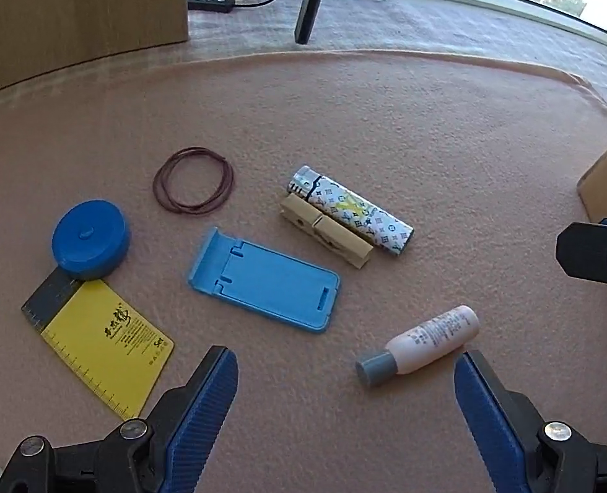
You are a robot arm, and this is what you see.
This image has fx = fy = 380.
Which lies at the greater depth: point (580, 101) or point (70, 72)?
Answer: That's point (580, 101).
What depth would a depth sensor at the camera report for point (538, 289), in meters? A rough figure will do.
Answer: I'd estimate 0.23 meters.
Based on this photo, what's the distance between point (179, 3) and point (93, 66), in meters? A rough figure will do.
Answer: Close to 0.10 meters.
